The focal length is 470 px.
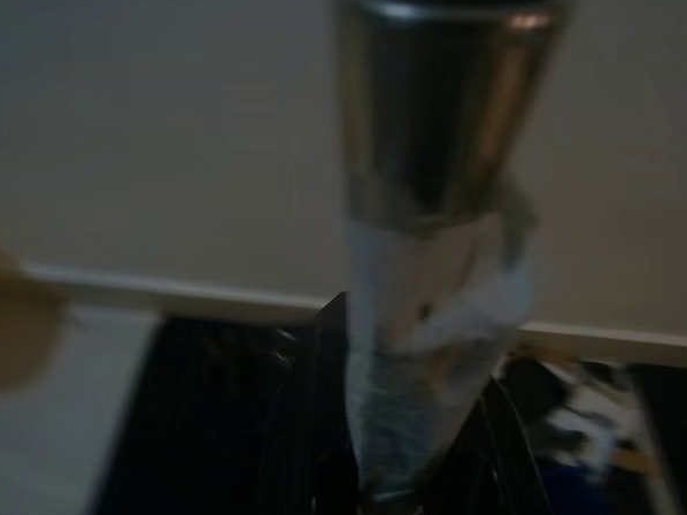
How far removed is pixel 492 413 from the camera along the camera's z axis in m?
0.068

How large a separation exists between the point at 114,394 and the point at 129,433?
8.0 centimetres

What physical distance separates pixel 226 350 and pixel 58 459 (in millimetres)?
326

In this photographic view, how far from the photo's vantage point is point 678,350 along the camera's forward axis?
0.870 meters

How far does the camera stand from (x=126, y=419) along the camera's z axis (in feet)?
2.673

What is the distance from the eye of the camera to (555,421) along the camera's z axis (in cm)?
79.5

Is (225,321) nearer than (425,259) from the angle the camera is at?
No

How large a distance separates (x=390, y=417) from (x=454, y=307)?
0.159 feet

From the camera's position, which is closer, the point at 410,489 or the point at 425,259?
the point at 410,489

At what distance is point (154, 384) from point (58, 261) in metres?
0.275

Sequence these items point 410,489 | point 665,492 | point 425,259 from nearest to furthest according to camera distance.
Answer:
point 410,489
point 425,259
point 665,492

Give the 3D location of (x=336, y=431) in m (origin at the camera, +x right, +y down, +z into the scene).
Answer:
(-0.001, 0.023, 0.062)

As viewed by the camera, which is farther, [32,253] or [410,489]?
[32,253]

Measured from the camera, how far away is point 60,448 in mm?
803

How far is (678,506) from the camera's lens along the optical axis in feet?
2.489

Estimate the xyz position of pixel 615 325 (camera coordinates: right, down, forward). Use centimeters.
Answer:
(50.3, 12.7, 85.0)

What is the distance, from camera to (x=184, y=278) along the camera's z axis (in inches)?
33.59

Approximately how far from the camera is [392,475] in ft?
0.229

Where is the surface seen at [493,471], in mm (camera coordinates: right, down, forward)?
(21, 29, 63)

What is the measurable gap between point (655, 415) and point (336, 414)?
0.977 meters

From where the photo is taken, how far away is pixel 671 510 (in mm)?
756

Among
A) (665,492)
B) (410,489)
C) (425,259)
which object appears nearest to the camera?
(410,489)

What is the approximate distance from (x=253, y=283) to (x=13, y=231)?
1.290 feet
